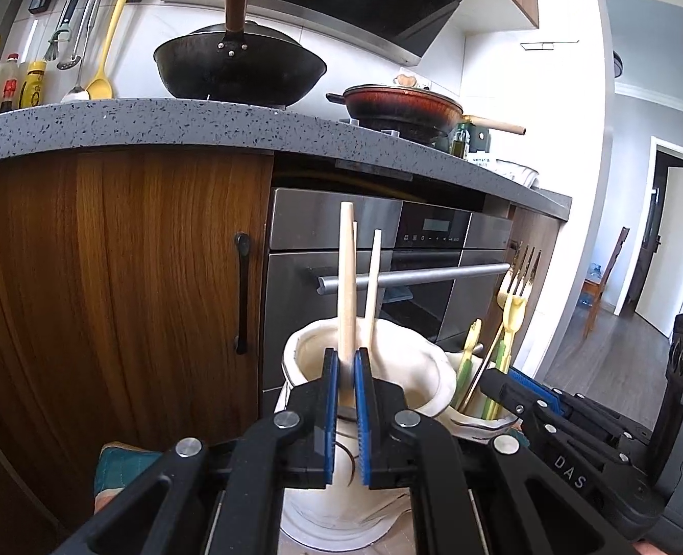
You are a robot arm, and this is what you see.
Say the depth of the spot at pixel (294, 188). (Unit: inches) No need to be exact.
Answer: Its depth is about 15 in.
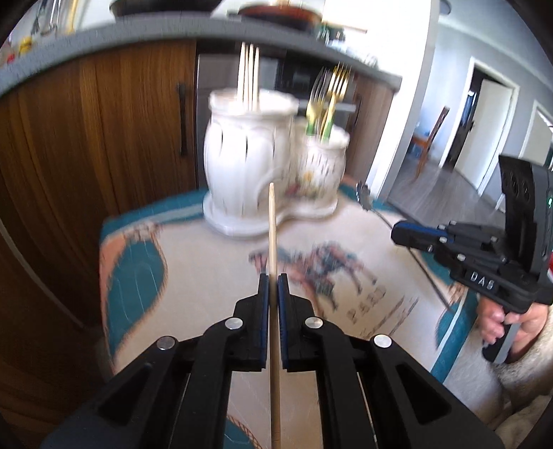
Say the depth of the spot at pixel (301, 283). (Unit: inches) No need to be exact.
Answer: Its depth is about 9 in.
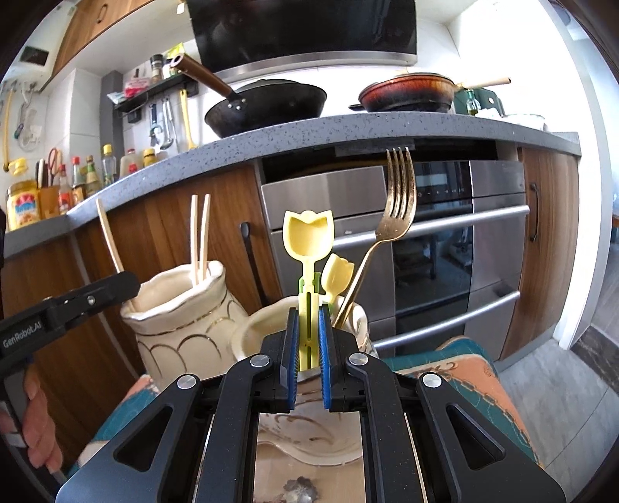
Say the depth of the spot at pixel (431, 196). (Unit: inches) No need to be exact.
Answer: Its depth is about 15 in.
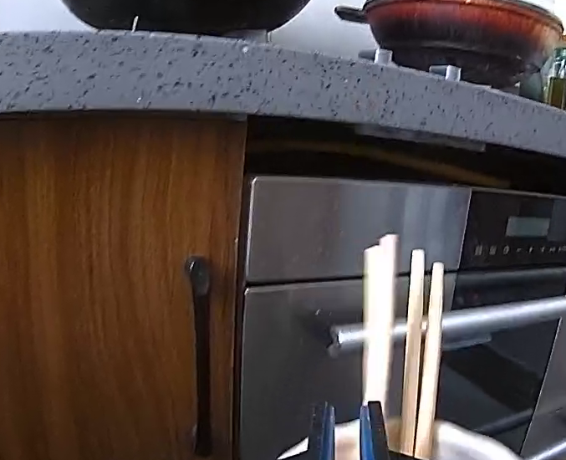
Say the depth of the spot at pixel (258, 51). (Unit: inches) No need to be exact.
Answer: Its depth is about 12 in.
